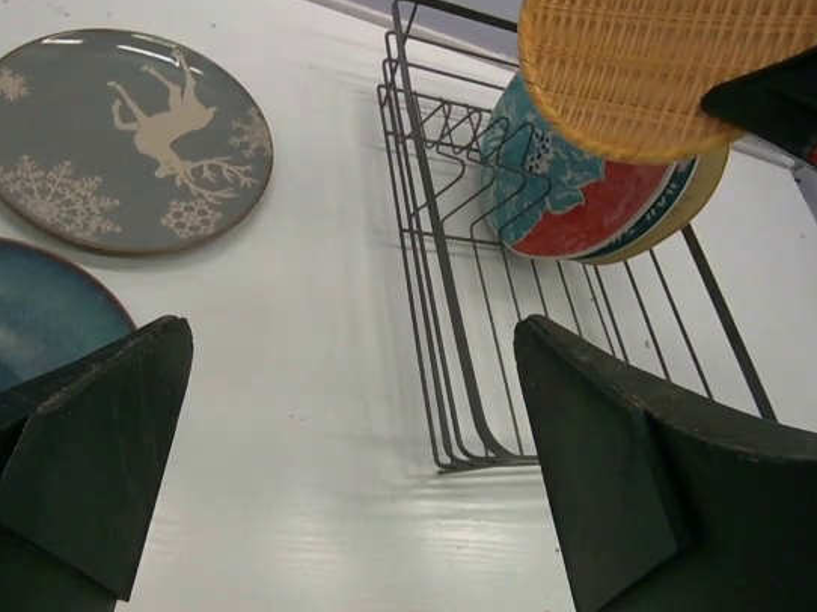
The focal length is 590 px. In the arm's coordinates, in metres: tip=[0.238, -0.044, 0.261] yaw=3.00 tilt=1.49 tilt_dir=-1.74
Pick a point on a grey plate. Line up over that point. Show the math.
Grey plate: pixel (116, 137)
Spot straight below the gripper: (209, 512)
Offset right in the picture ≈ -0.112 m
Offset up in the picture ≈ 0.257 m
Picture right, in the arm's axes = (cos(yaw), sin(yaw)) = (cos(3.00), sin(3.00)) = (-0.990, 0.141)
Picture up, in the arm's axes = (-sin(yaw), cos(yaw)) = (-0.141, -0.990)
Move = offset right * picture right + offset up * picture up = -0.112 * (-0.990, 0.141) + 0.257 * (-0.141, -0.990) = (0.075, -0.270) m
Target = tip + move = (0.238, -0.044) + (0.075, -0.270) = (0.313, -0.314) m
Length of the move = sqrt(0.075^2 + (-0.270)^2) = 0.280 m
Lined up before moving (within 0.02 m)? 0.280 >= 0.02, so no
